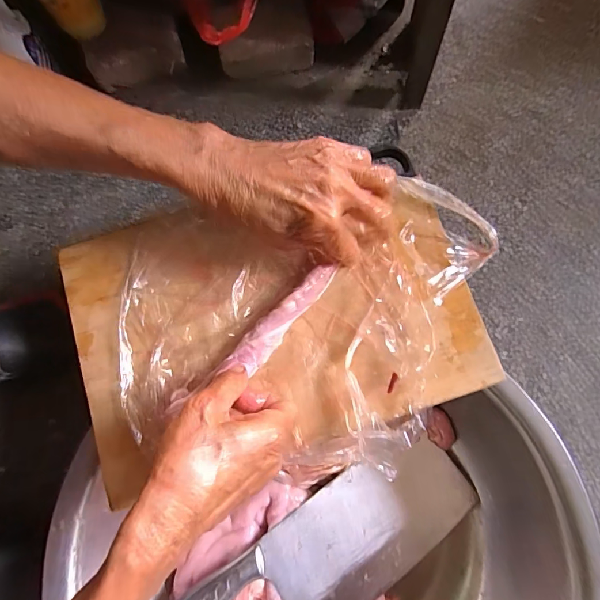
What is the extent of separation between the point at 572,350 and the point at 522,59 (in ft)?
1.283

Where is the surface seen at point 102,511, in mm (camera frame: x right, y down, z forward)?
(-172, 184, 348)

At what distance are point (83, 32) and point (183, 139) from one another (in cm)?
37.7

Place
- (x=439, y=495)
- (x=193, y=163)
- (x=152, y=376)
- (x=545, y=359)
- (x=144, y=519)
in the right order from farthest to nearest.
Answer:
(x=545, y=359) → (x=439, y=495) → (x=152, y=376) → (x=193, y=163) → (x=144, y=519)

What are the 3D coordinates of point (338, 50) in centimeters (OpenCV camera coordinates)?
(5.2, -34.0, 54.5)

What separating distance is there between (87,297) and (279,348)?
175 mm

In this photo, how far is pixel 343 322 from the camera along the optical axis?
337 mm

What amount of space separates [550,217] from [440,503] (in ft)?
1.186

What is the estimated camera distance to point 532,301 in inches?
18.74

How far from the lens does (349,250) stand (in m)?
0.295

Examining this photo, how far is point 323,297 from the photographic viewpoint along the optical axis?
13.36 inches

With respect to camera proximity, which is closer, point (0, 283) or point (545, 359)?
point (545, 359)

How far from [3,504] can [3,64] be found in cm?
46.9

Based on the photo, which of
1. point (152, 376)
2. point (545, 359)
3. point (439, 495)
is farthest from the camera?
point (545, 359)

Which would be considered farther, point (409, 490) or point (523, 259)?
point (523, 259)

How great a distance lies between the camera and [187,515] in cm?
22.2

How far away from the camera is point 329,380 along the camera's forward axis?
0.323 meters

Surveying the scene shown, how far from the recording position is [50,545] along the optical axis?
1.080 feet

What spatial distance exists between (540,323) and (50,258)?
609 millimetres

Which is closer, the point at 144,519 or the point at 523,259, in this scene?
the point at 144,519

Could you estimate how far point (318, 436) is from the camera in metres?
0.315

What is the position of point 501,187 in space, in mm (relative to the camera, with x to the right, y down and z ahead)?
(254, -142, 503)

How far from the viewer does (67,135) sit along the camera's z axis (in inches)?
9.56
